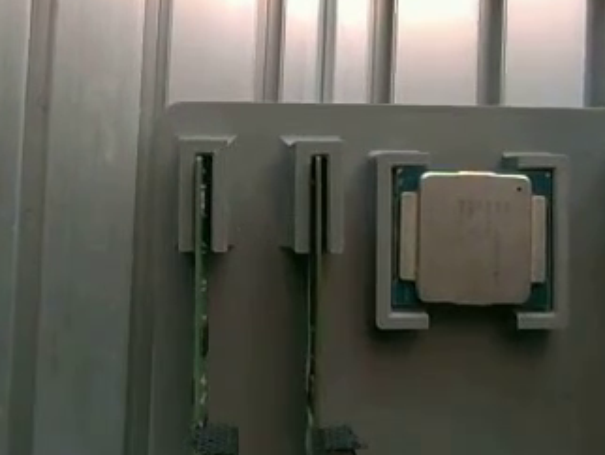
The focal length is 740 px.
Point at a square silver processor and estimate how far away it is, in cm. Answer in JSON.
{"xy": [472, 215], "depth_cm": 24.1}
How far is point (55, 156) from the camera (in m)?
0.257
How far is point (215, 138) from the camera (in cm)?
25.4
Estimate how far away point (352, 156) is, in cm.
25.5
